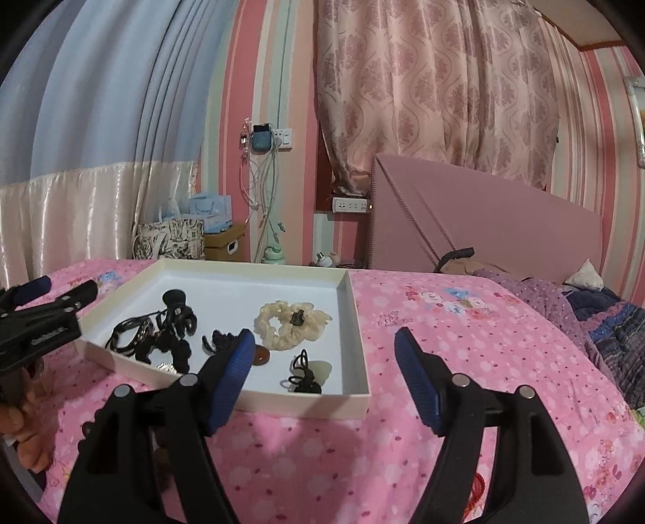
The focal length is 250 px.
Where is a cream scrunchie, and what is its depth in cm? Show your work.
Position in the image: (290, 335)
Edge pixels: (254, 323), (323, 329)
Size in pixels = sqrt((323 - 254)^2 + (329 - 323)^2) = 69 px
Real size: about 7.6 cm
Distance from the camera = focal length * real size / size in pixels = 250 * 7.6 / 69 = 27.5 cm
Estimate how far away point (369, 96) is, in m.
0.837
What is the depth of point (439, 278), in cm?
44.0
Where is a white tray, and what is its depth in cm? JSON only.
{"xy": [227, 295], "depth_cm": 34.6}
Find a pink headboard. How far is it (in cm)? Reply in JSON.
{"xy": [426, 204], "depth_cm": 93.6}
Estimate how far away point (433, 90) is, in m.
0.795
